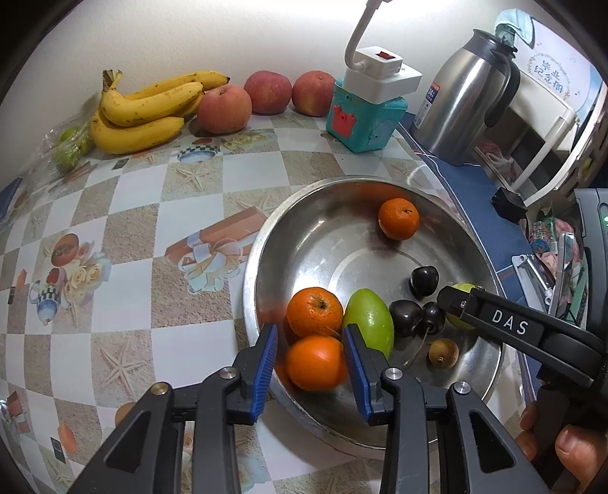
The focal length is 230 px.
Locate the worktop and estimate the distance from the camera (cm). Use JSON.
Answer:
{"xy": [114, 236], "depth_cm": 16.7}

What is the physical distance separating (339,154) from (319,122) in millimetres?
89

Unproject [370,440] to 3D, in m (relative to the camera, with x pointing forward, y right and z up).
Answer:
(0.111, 0.038, -0.106)

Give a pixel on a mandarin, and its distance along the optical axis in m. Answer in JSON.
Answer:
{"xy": [314, 362], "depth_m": 0.112}

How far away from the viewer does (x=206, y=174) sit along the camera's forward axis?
215 millimetres

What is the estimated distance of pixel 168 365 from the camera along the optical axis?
0.439 feet

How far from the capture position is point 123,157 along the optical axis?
0.214 m

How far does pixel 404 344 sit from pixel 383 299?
4.1cm

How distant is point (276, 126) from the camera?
0.914ft

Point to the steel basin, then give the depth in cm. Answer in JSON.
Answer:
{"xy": [471, 251], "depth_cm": 19.9}

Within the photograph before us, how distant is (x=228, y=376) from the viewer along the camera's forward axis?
69 mm

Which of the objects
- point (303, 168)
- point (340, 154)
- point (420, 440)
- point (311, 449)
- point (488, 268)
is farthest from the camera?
point (340, 154)

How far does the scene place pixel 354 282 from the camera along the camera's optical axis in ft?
0.621

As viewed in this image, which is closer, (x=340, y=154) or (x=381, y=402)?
(x=381, y=402)

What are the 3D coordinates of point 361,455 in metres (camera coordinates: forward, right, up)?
(0.101, 0.031, -0.109)

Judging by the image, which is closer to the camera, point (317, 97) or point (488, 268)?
point (488, 268)

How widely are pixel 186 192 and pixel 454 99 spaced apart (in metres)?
0.410

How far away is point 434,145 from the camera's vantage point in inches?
12.70

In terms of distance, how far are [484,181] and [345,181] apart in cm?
35.9

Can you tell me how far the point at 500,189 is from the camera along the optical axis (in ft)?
0.941
